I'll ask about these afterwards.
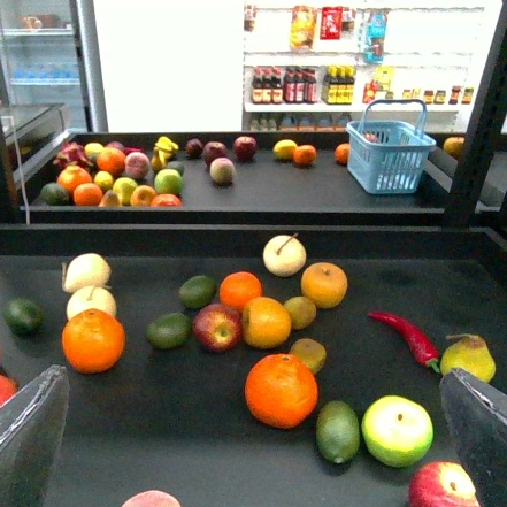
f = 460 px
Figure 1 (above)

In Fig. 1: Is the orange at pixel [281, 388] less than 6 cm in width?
No
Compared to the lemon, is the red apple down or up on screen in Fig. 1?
down
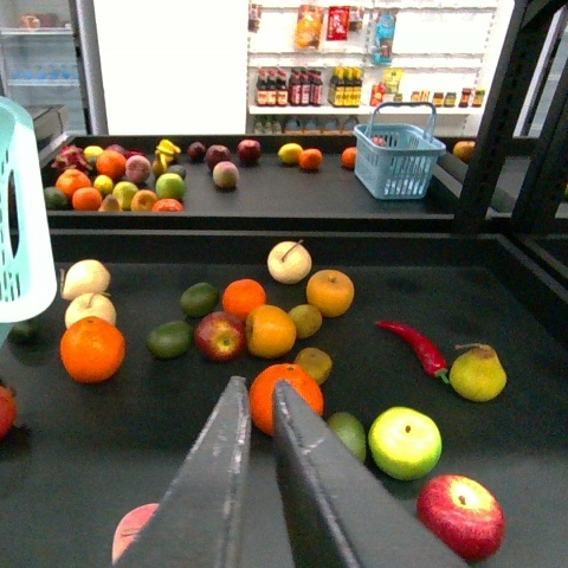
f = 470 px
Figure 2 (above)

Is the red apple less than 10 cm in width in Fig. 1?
Yes
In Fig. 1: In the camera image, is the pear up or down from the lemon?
down
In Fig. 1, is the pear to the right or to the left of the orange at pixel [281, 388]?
right
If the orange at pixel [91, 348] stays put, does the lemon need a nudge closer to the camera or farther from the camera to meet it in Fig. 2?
closer
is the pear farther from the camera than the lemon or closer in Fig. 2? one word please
closer
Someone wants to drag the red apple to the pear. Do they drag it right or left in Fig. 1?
right
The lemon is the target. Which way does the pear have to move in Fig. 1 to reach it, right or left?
left
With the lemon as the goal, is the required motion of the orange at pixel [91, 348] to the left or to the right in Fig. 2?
right
